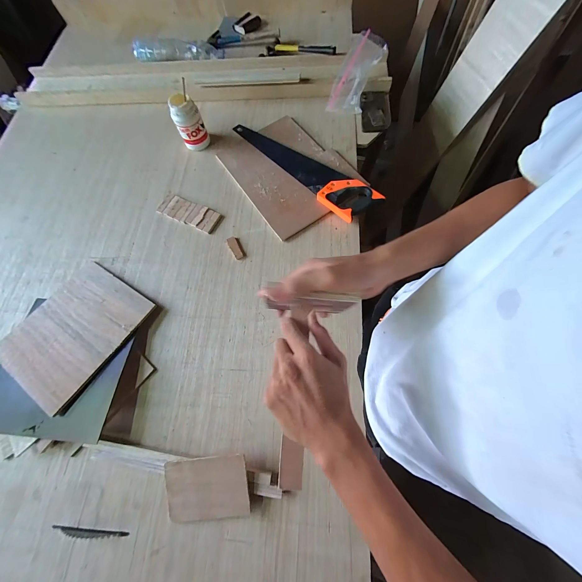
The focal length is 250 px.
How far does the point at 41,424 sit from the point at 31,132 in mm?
938

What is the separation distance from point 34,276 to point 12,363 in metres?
0.251

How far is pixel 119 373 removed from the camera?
1.835ft

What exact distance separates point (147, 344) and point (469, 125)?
1.283 m

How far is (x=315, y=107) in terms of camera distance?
82.6 centimetres

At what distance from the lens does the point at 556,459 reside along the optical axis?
0.564 ft

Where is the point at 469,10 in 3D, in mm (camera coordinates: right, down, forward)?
(698, -1096, 974)

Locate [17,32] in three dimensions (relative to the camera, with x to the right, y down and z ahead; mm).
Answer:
(-1380, -1307, 1258)

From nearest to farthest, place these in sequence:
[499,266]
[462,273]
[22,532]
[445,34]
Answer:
[499,266] < [462,273] < [22,532] < [445,34]

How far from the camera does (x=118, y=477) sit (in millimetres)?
515

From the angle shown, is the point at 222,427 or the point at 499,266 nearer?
the point at 499,266

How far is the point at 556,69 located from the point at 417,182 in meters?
0.624

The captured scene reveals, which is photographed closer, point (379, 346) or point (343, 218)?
point (379, 346)

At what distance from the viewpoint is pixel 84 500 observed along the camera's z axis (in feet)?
1.652

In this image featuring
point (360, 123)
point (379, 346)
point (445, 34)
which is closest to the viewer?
point (379, 346)

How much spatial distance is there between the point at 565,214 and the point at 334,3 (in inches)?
51.06

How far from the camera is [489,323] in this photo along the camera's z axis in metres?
0.243

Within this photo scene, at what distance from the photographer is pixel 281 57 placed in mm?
865

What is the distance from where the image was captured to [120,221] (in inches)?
28.97

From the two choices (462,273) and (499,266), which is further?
(462,273)

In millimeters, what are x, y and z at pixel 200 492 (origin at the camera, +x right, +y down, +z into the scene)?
(-173, 385, 476)

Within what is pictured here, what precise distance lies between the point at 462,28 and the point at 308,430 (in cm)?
159.3

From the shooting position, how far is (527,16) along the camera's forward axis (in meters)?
0.684
